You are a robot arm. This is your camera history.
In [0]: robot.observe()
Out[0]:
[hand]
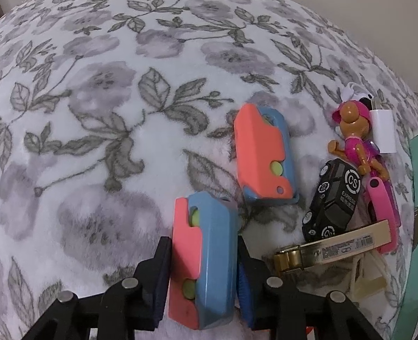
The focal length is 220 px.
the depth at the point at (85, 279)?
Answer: Somewhere near 11 cm.
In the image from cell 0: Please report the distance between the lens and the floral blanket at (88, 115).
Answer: Roughly 15 cm from the viewpoint.
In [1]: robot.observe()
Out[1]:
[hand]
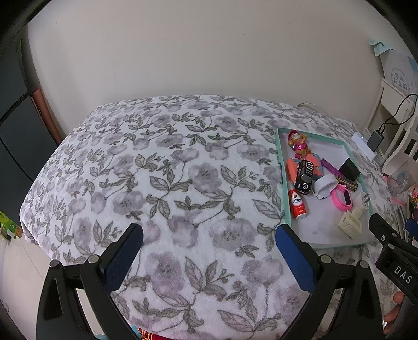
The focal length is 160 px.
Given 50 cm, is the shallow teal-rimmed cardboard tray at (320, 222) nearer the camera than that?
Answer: yep
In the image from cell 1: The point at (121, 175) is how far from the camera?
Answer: Approximately 34 cm.
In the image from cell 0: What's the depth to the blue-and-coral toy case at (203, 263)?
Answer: Its depth is about 9 cm.
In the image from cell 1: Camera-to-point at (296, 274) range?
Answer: The camera is 7 cm from the point at (296, 274).
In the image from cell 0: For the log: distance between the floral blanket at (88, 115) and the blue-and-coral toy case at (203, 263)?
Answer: 14 cm or so.
